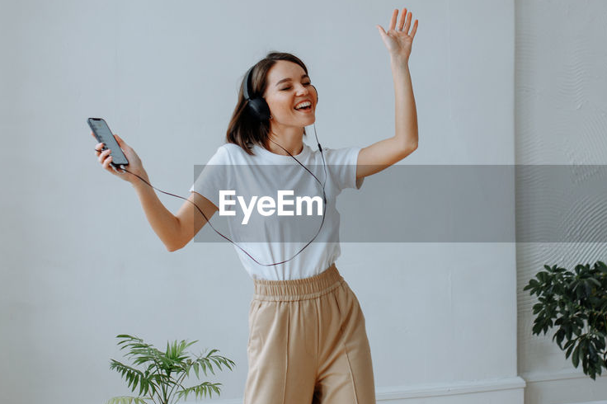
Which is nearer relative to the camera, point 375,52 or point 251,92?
point 251,92

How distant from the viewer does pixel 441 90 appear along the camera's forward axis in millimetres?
3617

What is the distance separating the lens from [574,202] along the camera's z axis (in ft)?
12.7

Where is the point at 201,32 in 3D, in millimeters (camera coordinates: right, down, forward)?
(-432, -723, 3419)

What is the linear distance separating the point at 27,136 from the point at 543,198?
93.6 inches

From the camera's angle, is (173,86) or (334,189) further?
(173,86)

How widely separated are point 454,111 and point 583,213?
35.1 inches

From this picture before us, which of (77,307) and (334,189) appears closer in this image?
(334,189)

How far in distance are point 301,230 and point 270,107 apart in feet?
1.05

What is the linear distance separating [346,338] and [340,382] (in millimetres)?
104

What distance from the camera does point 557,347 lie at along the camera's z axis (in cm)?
384

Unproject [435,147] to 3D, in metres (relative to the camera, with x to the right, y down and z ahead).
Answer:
(0.61, -0.25, 3.62)

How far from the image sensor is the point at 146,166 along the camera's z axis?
3405 mm

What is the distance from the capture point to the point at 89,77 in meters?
3.34

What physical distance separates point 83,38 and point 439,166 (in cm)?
163

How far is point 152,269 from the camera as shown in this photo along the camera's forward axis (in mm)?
3397

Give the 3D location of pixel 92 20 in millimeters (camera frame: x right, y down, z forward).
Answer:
(-867, -751, 3340)

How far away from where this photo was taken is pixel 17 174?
327 cm

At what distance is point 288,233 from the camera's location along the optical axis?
1.92 m

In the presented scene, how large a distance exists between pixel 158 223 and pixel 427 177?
6.50 ft

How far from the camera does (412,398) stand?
3.57 metres
